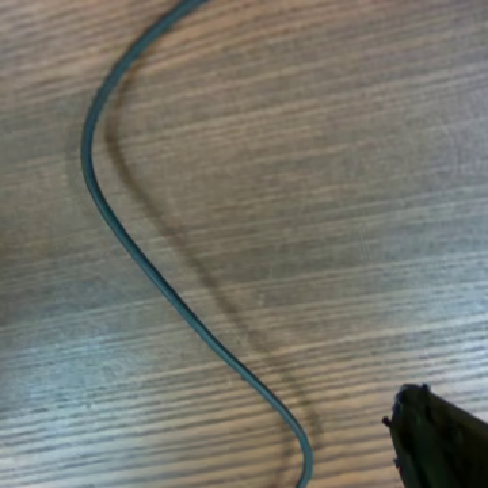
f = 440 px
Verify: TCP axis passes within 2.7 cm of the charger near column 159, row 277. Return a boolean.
True

